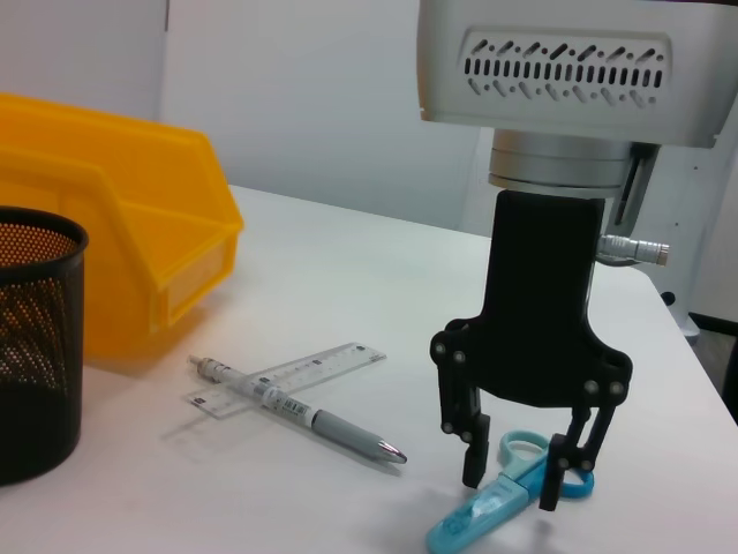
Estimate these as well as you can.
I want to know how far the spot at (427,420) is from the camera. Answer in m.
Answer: 0.418m.
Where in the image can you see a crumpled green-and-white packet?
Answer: Can't see any crumpled green-and-white packet.
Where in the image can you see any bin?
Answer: (128,231)
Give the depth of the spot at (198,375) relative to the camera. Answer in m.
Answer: 0.425m.
